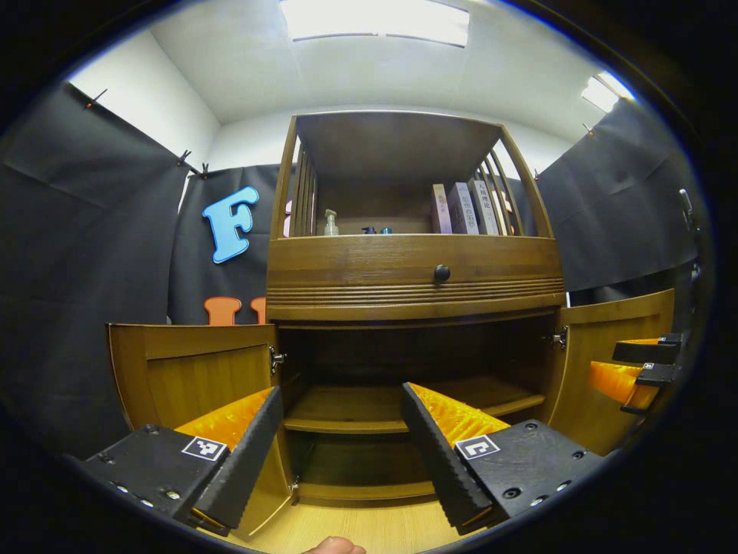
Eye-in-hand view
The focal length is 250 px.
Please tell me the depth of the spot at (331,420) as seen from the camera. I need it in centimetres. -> About 36.8 centimetres.
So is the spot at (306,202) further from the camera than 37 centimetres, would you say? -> Yes.
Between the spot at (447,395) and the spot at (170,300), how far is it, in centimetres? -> About 93.6 centimetres.
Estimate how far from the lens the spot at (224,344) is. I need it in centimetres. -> About 22.0 centimetres.
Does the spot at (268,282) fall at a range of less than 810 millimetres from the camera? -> Yes.
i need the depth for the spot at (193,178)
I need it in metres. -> About 0.792 metres.
